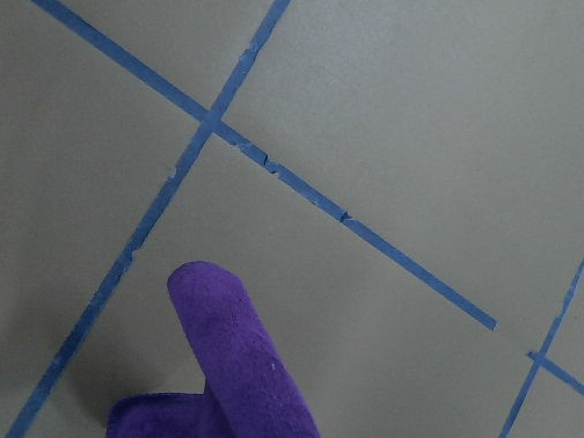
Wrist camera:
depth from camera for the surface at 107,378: ~351 millimeters.
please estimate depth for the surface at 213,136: ~374 millimeters.
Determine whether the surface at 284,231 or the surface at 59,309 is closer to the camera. The surface at 59,309.
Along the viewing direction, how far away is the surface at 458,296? ~481 millimeters.
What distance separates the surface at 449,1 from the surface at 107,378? ~396 millimeters.
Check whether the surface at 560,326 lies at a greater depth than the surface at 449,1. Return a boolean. True
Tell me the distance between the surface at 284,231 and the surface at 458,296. ~182 millimeters.
